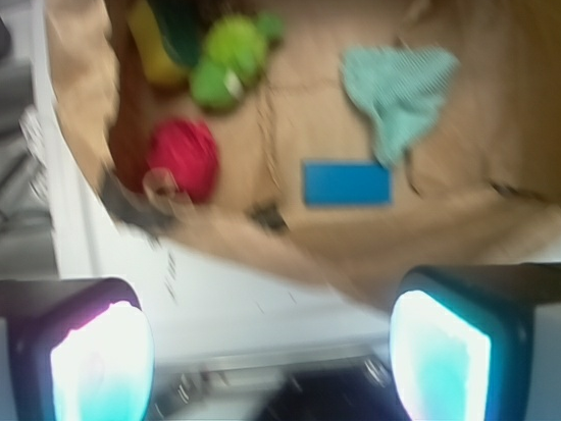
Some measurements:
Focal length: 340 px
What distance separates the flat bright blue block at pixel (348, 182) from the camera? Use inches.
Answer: Approximately 9.3 inches.
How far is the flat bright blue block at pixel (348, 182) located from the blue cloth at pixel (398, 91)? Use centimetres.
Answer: 7.1 centimetres or so.
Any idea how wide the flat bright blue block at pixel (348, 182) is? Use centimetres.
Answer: 3.1 centimetres, roughly.
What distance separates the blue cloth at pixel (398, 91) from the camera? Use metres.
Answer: Roughly 0.225 metres.
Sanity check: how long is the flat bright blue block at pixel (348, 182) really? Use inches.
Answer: 2.5 inches end to end.
